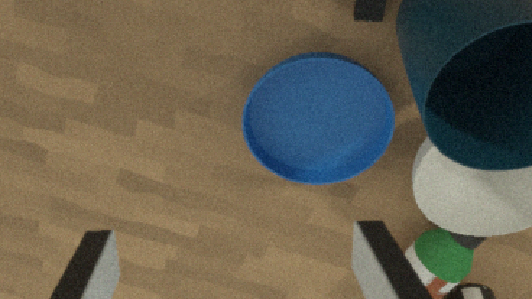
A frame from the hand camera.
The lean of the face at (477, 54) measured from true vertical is 89 deg.
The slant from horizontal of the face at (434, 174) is 42 deg.
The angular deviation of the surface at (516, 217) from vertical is 10 deg.
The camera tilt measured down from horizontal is 54 deg.
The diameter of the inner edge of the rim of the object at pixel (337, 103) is 12.3 cm.
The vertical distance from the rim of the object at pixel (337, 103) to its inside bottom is 1.5 cm.
